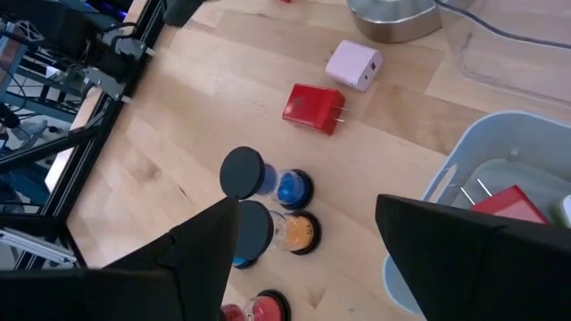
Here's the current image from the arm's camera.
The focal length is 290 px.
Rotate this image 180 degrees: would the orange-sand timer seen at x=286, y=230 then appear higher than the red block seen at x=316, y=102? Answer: yes
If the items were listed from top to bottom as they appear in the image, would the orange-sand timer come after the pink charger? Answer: yes
